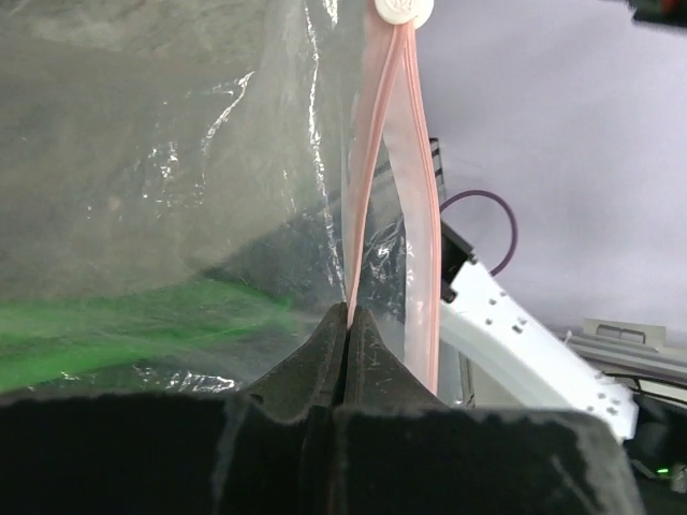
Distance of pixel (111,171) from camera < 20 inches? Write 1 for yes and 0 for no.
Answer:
1
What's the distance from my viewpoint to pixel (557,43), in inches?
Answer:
About 19.7 inches.
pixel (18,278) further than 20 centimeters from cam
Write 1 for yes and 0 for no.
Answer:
1
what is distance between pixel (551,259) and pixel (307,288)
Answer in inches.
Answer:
About 15.8 inches.
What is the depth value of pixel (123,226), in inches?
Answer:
About 12.5 inches.
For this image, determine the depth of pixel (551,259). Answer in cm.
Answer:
About 63.2 centimeters.
